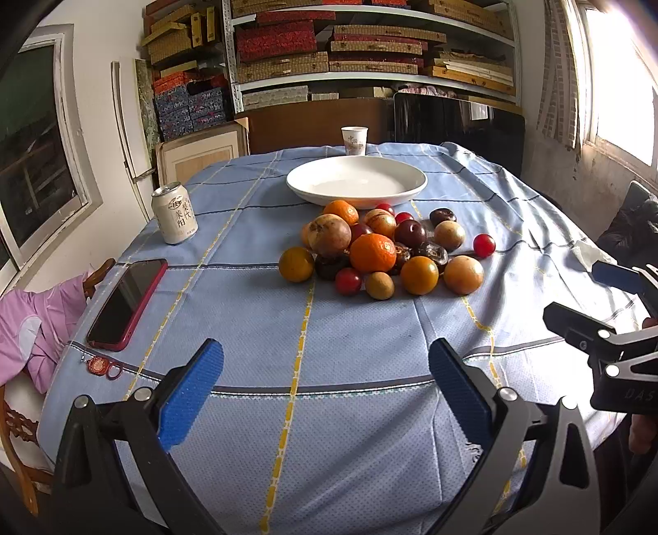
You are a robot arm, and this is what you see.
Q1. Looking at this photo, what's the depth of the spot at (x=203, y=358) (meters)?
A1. about 0.091 m

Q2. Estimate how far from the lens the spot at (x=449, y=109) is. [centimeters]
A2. about 112.0 cm

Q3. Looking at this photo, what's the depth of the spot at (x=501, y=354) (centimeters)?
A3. about 16.0 cm

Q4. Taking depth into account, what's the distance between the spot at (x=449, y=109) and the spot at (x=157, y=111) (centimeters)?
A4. about 188.1 cm

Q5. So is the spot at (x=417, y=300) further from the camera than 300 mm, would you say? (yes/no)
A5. no

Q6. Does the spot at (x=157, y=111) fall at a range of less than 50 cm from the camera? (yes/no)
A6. no

